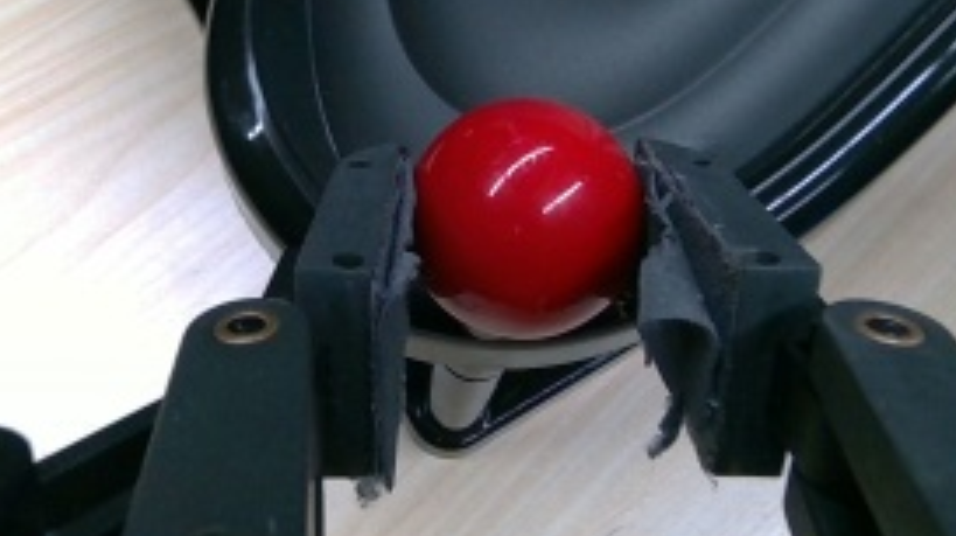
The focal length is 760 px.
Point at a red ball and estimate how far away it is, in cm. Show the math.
Pixel: (527, 211)
Endpoints: (528, 99), (528, 338)
Size in the image = 338 - 99 = 239 px
True size: about 3.0 cm
Distance = focal length * true size / size in the image = 760 * 3.0 / 239 = 9.5 cm
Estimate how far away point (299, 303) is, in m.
0.07
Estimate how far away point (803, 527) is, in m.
0.07
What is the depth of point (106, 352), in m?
0.23
